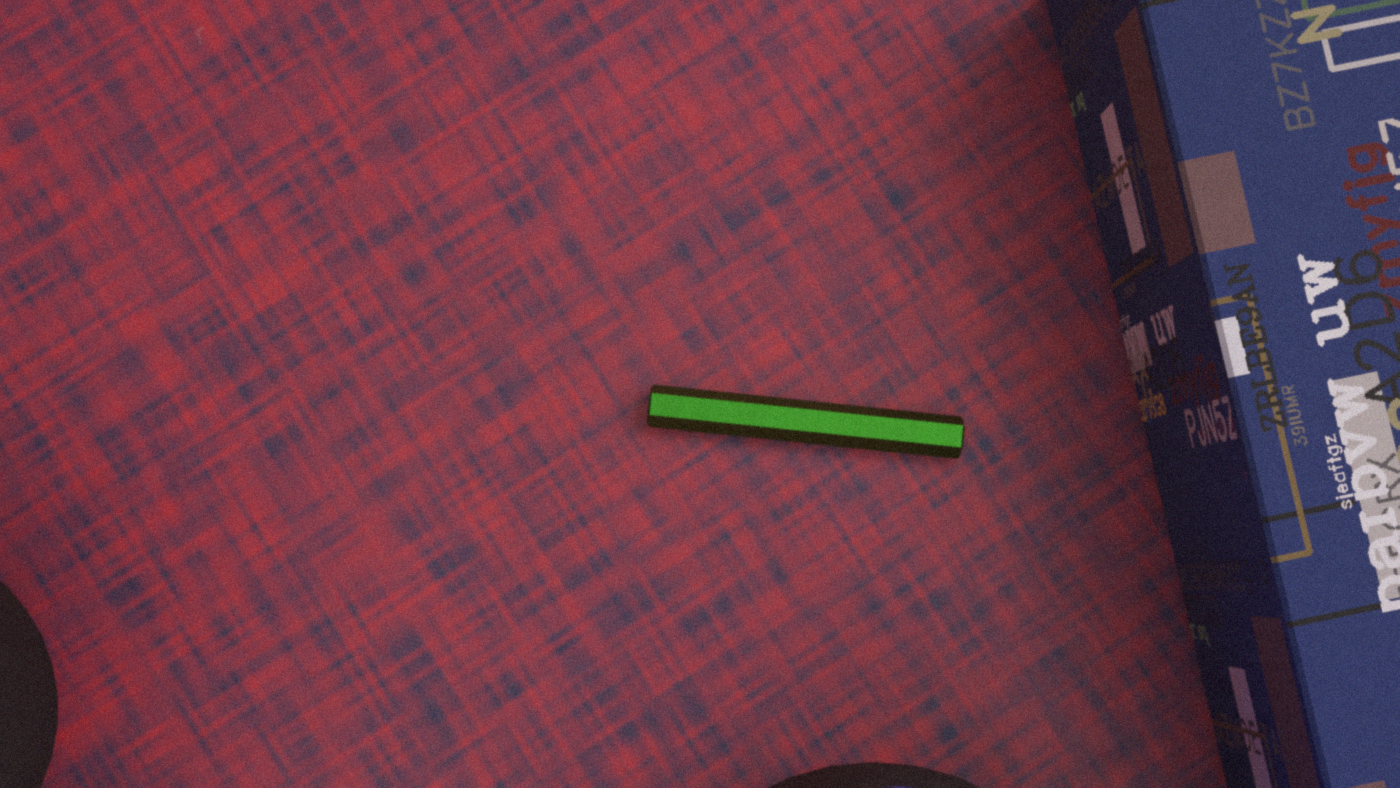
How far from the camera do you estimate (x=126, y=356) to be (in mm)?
341

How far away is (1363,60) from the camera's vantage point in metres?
0.288

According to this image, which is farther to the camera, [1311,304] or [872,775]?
[872,775]

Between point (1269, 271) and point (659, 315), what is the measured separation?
11.1cm

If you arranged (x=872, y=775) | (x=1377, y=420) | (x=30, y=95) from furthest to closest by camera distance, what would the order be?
(x=30, y=95) → (x=872, y=775) → (x=1377, y=420)

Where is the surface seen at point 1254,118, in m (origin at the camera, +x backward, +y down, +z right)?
(-0.287, -0.043, 0.086)

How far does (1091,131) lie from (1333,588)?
97 mm

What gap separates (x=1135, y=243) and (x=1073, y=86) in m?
0.037

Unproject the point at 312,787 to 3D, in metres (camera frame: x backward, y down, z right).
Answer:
(-0.333, 0.071, -0.070)

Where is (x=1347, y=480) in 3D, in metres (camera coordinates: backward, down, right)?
(-0.281, 0.013, 0.098)

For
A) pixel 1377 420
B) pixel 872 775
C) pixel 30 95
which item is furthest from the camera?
pixel 30 95

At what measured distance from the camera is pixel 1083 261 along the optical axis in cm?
34.3

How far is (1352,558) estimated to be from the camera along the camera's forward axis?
0.919ft

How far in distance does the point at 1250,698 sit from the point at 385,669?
0.151 metres

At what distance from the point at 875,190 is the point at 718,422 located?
5.3 centimetres

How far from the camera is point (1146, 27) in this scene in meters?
0.289

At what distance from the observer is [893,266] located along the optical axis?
1.126 feet

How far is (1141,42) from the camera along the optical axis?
293mm

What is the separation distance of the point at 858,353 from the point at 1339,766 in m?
0.112

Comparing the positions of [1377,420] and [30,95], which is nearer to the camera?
[1377,420]

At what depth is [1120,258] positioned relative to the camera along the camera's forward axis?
0.331 meters

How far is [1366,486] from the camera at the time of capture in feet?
0.923

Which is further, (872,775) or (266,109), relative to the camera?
(266,109)
